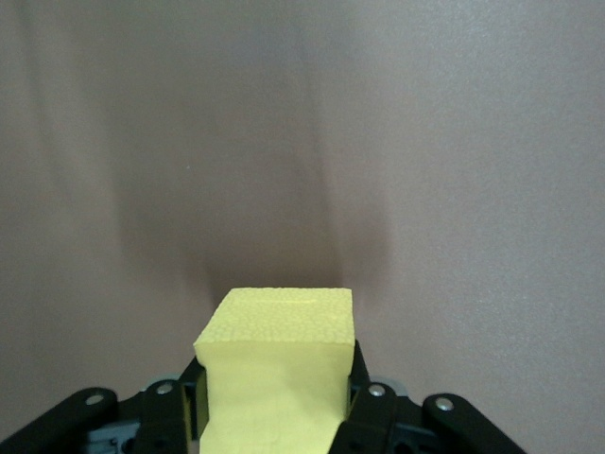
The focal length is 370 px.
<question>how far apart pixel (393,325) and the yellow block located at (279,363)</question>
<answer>about 3.4 inches</answer>
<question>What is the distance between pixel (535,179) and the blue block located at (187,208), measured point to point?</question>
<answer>not in the image</answer>
